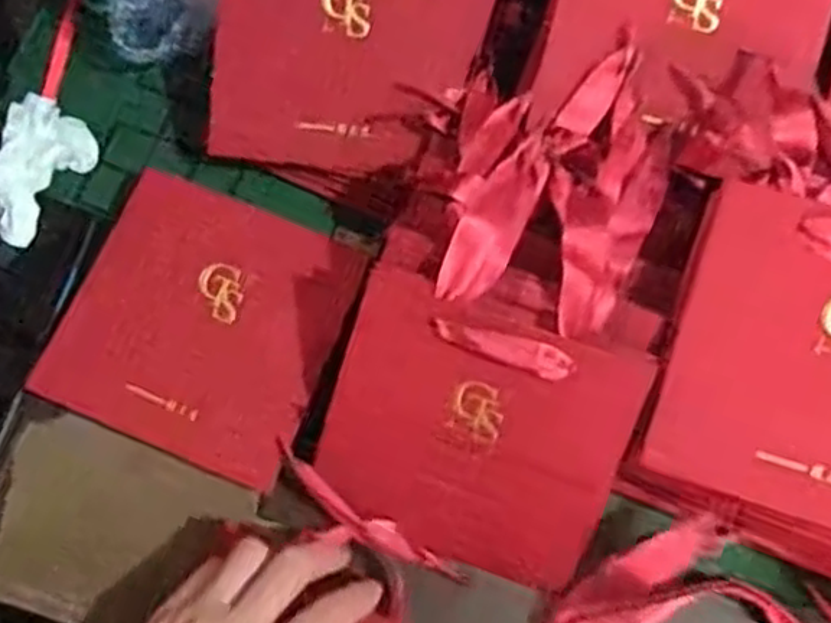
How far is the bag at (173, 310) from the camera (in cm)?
49.1
